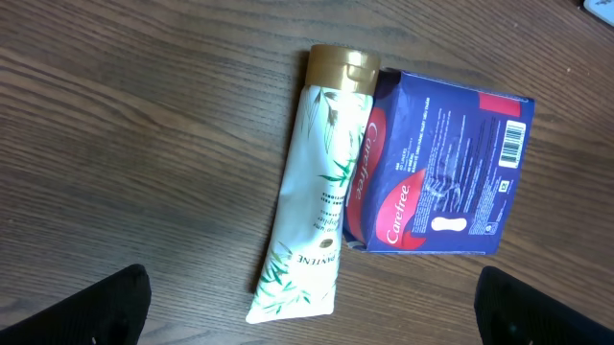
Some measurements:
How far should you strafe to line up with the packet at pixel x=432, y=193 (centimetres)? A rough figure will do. 8 cm right, more or less.
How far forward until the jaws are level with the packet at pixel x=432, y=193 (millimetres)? 112 mm.
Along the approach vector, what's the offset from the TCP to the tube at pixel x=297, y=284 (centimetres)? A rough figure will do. Looks like 10 cm.
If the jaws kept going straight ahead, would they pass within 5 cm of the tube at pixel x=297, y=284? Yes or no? No.
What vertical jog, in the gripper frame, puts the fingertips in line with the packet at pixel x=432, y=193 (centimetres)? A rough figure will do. You'd move 3 cm down.
